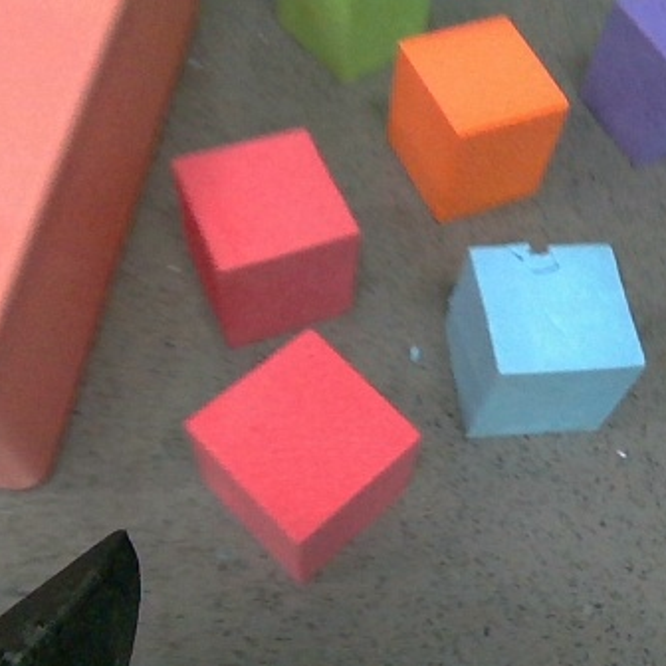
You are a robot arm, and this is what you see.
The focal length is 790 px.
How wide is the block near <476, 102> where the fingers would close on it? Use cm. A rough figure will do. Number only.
9
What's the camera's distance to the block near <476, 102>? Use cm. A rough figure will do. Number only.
36
